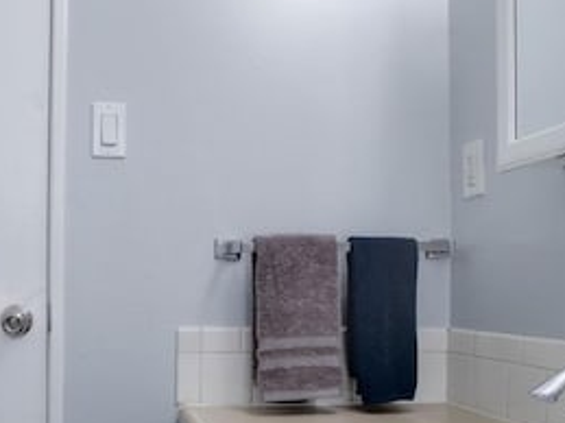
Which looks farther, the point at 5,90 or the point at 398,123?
the point at 398,123

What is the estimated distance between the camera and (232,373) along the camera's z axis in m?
1.23

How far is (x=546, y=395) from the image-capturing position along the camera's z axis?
75cm

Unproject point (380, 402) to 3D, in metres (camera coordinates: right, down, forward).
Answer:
(0.19, 0.39, 1.25)

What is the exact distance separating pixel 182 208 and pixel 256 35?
40 cm

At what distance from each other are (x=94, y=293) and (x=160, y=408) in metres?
0.28

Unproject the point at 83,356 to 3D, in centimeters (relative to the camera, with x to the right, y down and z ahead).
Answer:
(-41, 30, 116)

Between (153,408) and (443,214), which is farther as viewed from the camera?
(443,214)

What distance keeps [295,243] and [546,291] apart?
444 mm

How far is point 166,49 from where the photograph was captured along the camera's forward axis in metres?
1.29

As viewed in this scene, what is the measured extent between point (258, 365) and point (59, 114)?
2.14 ft

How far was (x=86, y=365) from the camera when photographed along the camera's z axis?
3.80ft

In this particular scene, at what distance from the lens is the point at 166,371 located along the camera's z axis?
47.3 inches

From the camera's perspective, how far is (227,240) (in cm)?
127

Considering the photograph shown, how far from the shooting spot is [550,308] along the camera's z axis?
1133 mm

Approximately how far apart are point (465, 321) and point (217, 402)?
553mm

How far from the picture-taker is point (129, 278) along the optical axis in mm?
1206

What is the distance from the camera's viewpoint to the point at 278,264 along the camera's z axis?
4.01ft

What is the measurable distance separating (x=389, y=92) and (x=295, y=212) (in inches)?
13.5

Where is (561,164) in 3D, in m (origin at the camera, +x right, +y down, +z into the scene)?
(0.45, -0.07, 1.14)
